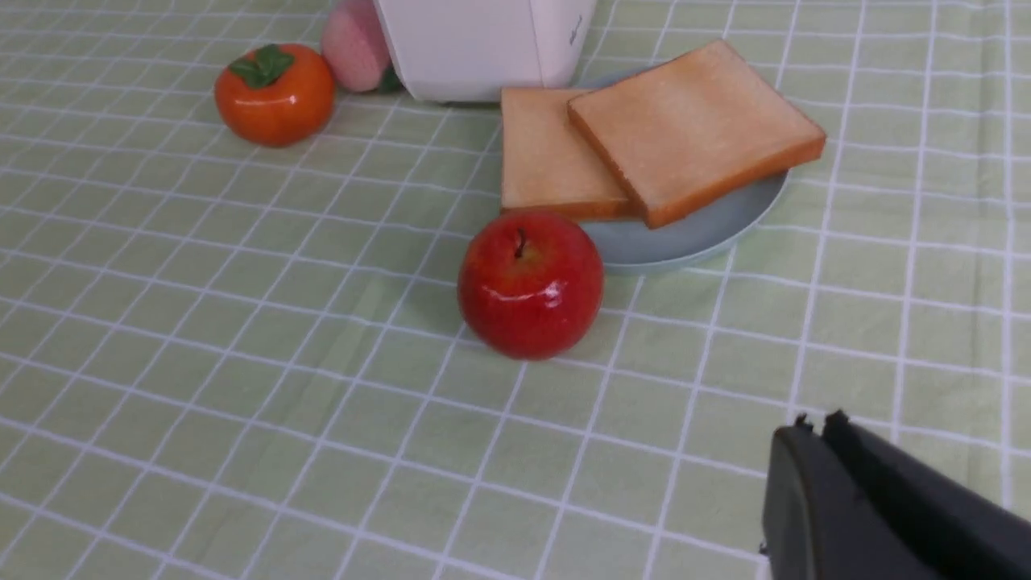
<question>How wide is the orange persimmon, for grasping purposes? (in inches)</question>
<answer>In reality, the orange persimmon is 3.5 in wide.</answer>
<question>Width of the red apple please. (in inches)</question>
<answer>To grasp the red apple, the gripper must open about 3.0 in.</answer>
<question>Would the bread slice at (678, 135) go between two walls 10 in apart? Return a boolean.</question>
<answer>true</answer>
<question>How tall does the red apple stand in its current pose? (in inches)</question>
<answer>In this pose, the height of the red apple is 2.9 in.</answer>
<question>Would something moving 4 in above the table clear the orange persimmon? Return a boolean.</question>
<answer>true</answer>
